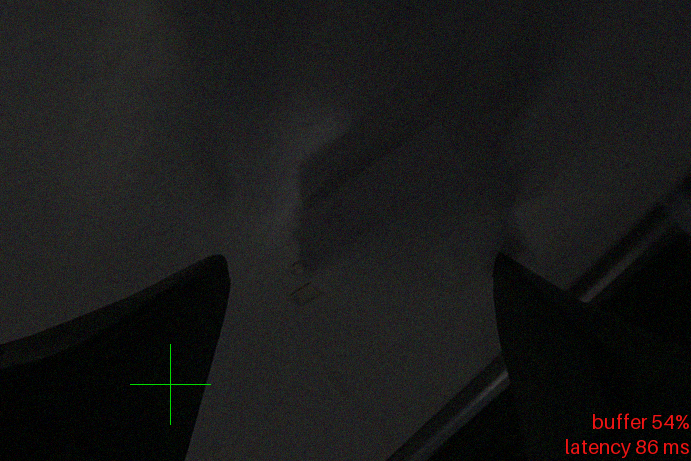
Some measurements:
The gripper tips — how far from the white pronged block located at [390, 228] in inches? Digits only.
0.8
